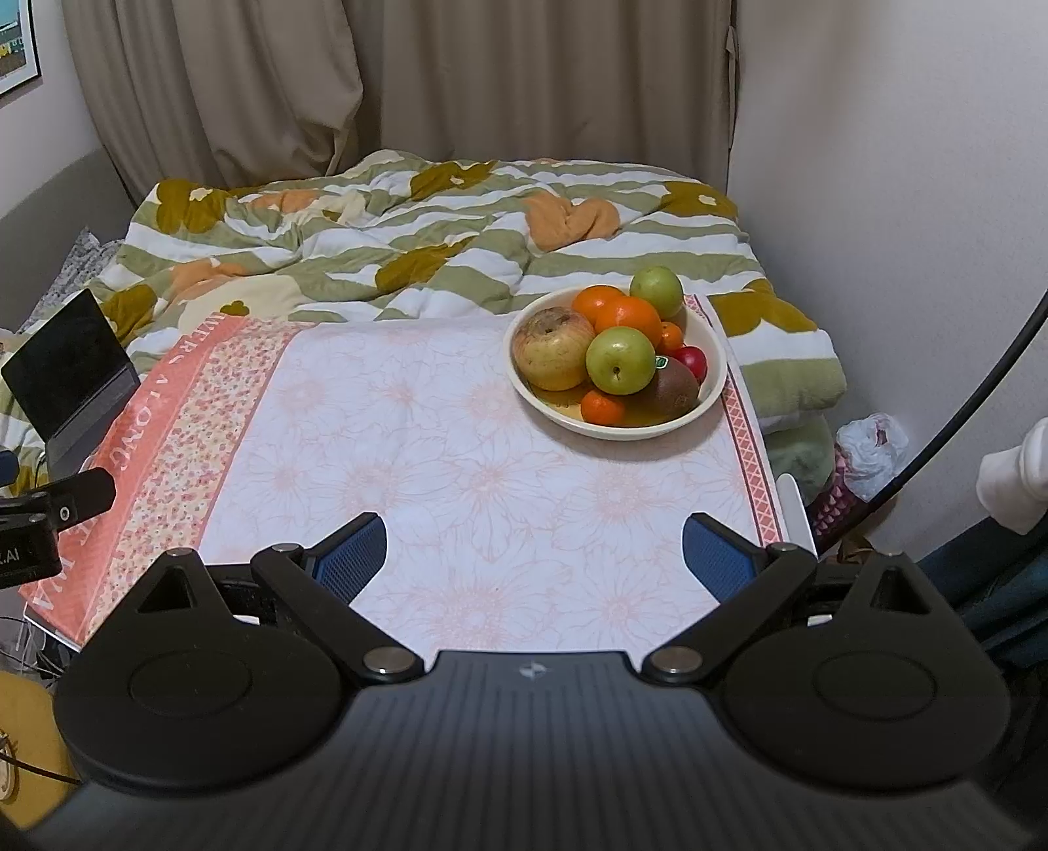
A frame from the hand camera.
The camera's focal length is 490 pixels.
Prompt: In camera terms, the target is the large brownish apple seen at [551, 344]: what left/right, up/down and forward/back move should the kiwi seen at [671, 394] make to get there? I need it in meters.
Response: 0.098 left, 0.040 up, 0.005 forward

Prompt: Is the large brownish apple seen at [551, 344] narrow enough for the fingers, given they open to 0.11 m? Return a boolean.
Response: True

